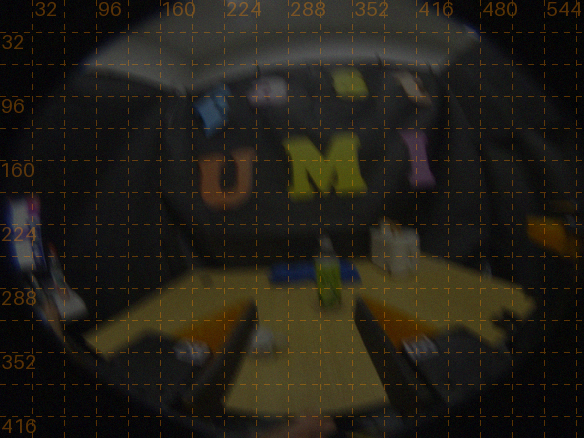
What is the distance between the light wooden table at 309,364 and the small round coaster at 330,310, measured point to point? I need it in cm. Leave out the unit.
19.1
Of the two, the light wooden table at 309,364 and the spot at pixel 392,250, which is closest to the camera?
light wooden table at 309,364
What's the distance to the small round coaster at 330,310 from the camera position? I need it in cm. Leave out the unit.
41.0
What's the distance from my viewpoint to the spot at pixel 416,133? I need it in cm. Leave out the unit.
68.1
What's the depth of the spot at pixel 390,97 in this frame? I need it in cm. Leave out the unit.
71.8
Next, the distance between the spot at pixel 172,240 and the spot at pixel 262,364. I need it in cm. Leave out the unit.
85.2
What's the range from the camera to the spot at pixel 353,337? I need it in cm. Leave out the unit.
29.5
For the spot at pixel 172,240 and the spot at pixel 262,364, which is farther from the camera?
spot at pixel 172,240
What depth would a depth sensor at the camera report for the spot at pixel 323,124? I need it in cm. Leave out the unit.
79.8
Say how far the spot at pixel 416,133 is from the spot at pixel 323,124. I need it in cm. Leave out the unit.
44.1
